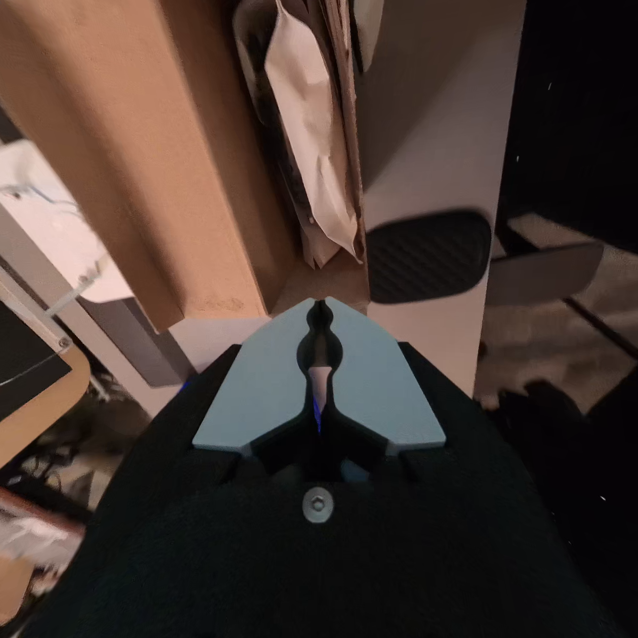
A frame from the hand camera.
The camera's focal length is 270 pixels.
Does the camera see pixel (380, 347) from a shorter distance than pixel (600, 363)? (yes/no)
yes
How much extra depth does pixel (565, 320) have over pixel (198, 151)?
111.5 cm
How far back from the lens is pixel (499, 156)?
32.0 cm
